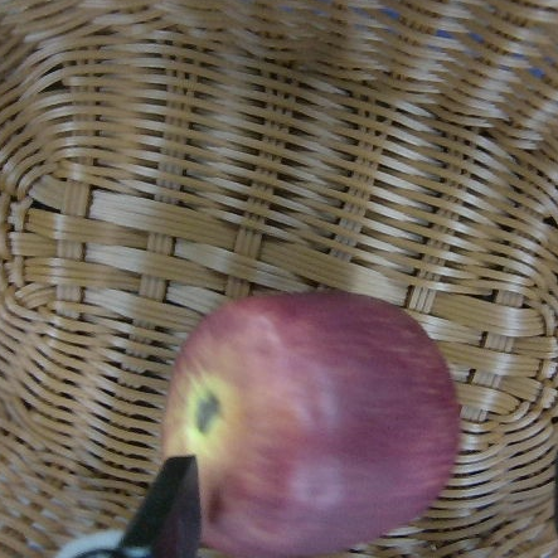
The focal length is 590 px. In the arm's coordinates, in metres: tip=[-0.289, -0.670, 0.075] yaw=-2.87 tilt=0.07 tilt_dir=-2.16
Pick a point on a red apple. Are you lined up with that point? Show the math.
Red apple: at (315, 426)
Where the gripper would land: (373, 466)
Offset right in the picture ≈ -0.016 m
Offset up in the picture ≈ 0.014 m
Picture right, in the arm's axes = (cos(yaw), sin(yaw)) = (cos(-2.87), sin(-2.87)) = (-0.963, -0.268)
Picture up, in the arm's axes = (-sin(yaw), cos(yaw)) = (0.268, -0.963)
Move = offset right × picture right + offset up × picture up = -0.016 × (-0.963, -0.268) + 0.014 × (0.268, -0.963) = (0.019, -0.009) m
Target = tip + move = (-0.289, -0.670) + (0.019, -0.009) = (-0.270, -0.679) m
Distance to move = √(0.019² + (-0.009)²) = 0.021 m
Lined up (within 0.02 m)? 0.021 ≥ 0.02, so no
